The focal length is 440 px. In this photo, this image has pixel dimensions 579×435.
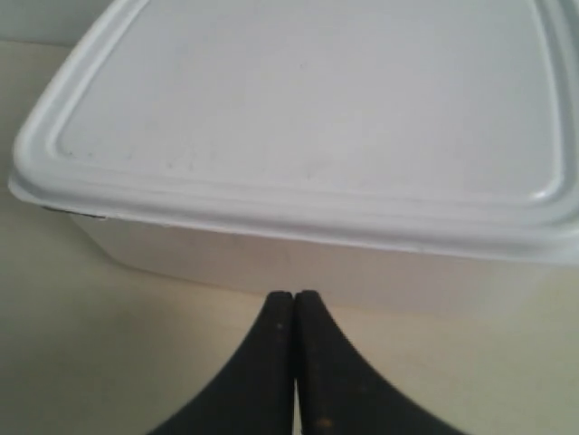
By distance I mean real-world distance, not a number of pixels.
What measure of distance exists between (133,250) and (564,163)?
152 mm

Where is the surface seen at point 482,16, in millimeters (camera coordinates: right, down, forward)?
(71, -67, 165)

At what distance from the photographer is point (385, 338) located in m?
0.169

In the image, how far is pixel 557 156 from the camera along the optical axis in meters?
0.128

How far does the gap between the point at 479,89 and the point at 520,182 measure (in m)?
0.038

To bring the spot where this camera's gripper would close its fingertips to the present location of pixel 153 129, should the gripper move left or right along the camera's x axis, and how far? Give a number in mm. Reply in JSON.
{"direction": "left", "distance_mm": 48}

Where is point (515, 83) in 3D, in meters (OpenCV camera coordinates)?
(0.073, -0.037, 0.145)

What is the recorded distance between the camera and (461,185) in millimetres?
126

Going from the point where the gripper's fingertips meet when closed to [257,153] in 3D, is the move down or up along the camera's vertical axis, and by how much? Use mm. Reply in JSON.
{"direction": "up", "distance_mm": 48}

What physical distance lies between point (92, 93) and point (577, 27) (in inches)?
7.05

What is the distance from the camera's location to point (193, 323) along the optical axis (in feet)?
0.595

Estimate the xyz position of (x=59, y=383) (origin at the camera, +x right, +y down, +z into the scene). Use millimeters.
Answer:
(-88, 71, 174)

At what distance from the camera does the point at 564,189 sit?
12.2 centimetres

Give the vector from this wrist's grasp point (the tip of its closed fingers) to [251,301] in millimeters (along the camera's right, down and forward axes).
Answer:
(-17, 8, 65)

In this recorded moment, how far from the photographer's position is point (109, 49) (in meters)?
0.189

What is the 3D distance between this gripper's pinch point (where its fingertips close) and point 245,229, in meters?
0.031

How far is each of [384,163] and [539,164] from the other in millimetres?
42

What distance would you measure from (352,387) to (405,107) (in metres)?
0.098

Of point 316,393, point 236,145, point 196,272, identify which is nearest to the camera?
point 316,393

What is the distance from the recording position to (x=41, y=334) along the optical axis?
185 mm

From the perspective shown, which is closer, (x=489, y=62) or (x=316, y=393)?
(x=316, y=393)

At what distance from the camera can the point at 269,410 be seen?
6.6cm

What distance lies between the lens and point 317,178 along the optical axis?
13.4 cm

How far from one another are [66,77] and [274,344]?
0.141m

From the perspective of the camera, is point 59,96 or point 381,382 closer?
point 381,382

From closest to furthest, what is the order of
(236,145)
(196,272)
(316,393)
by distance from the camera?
(316,393)
(236,145)
(196,272)

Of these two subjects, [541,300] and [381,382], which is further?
[541,300]
